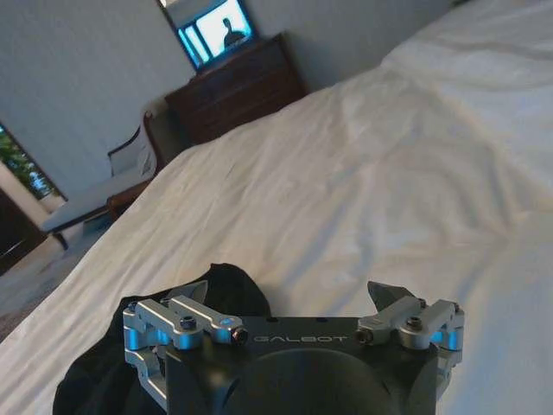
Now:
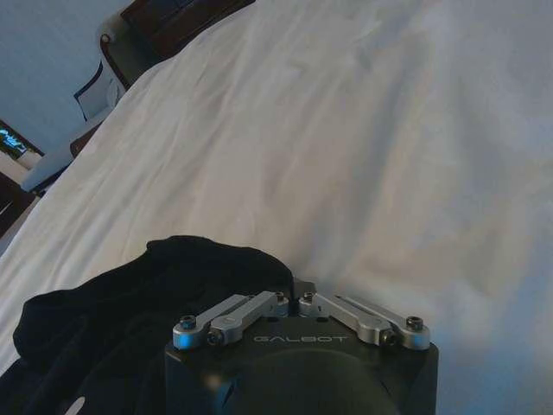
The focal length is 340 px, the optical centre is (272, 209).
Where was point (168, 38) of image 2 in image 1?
[199, 119]
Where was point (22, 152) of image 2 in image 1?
[44, 195]
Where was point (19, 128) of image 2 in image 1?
[50, 173]
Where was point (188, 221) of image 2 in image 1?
hidden
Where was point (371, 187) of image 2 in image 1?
[316, 258]
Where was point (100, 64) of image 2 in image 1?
[137, 132]
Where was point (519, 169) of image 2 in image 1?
[375, 257]
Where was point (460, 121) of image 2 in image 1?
[361, 232]
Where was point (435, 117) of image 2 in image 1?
[352, 228]
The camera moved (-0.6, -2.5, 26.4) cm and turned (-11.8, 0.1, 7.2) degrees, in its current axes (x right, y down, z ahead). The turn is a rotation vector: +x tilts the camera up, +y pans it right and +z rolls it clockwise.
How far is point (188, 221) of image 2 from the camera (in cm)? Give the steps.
Match in image 1: hidden, so can't triangulate
Depth ≈ 35.7 cm
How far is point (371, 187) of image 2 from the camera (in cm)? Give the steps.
Match in image 1: (316, 258)
Lens distortion: small
With the camera's turn undone = (316, 258) rotated by (11.8, -0.1, -7.2) degrees = (316, 182)
Disparity in x = 316 − 371 = -55 px
Pixels from centre = 316 − 272 = 44 px
Depth = (focal length × move right − pixels from centre × move ahead) / disparity = (340 × (-0.6) − 44 × 26.4) / (-55) = (-204 − 1161.6) / (-55) = -1365.6 / (-55) = 24.8 cm
